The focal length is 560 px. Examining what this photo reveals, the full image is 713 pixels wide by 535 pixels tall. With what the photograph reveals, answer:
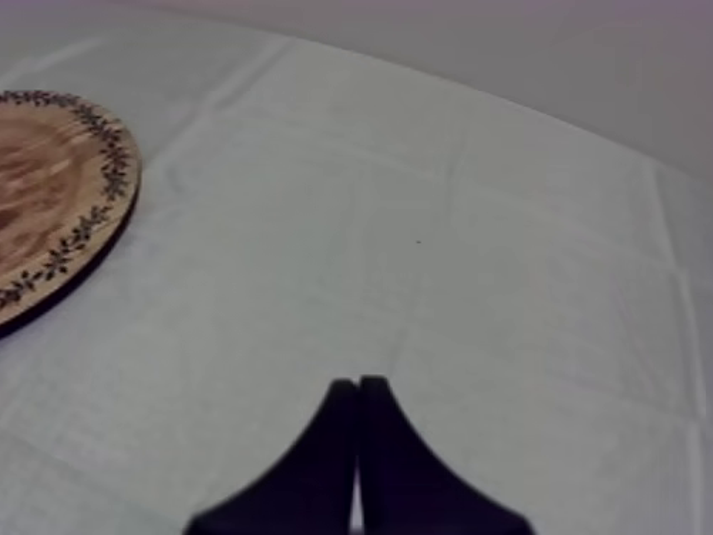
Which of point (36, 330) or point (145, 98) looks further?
point (145, 98)

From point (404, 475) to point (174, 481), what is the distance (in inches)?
8.25

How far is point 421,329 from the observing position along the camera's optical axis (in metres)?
0.345

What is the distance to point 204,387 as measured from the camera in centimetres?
28.7

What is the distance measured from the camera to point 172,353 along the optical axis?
0.298 m

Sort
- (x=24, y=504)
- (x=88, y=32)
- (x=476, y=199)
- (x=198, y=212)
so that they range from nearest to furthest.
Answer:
1. (x=24, y=504)
2. (x=198, y=212)
3. (x=476, y=199)
4. (x=88, y=32)

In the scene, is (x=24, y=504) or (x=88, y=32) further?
(x=88, y=32)

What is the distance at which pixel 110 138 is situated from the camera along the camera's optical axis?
15.92 inches

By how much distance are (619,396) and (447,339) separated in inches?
4.96

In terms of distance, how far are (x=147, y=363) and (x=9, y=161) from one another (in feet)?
0.731

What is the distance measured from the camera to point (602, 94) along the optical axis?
1.850 feet

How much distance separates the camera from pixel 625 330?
37.8 cm

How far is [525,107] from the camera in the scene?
0.592 meters

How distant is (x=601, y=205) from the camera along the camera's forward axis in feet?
1.593

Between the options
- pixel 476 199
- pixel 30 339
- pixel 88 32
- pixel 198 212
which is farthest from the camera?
pixel 88 32

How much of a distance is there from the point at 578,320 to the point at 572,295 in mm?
24

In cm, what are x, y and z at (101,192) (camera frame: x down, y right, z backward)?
(-5.3, -18.1, -36.1)

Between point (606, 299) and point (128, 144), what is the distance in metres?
0.392

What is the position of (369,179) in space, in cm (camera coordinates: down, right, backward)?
(-7.1, 1.0, -44.3)

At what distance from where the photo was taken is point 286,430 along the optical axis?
279 mm

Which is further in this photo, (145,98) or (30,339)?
(145,98)

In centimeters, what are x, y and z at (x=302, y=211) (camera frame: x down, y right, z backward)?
(-4.1, -4.0, -40.3)

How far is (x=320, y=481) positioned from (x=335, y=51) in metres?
0.590
